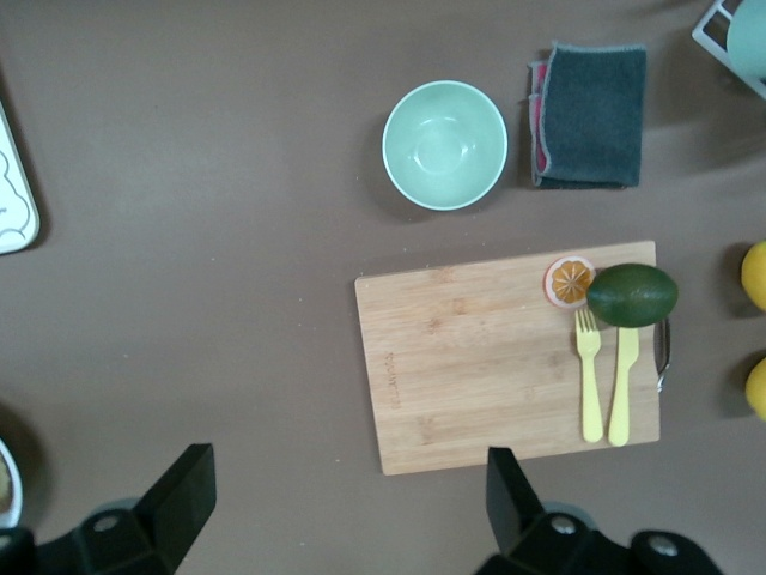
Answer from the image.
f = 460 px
Prompt: Let's figure out how wide the mint bowl located at x=443, y=144 is.
1: 8 cm
2: 12 cm
Response: 2: 12 cm

Prompt: Find the distance between the yellow fork located at x=589, y=375 and the dark folded cloth located at x=587, y=116.
1: 28 cm
2: 58 cm
Response: 1: 28 cm

Prompt: Depth to the avocado located at x=633, y=296, please.
1: 87 cm
2: 23 cm
3: 45 cm
Response: 3: 45 cm

Prompt: Judging from the image, how far is the board located at x=479, y=361 from the yellow knife located at x=621, y=383?
1: 35 cm
2: 16 cm
Response: 2: 16 cm

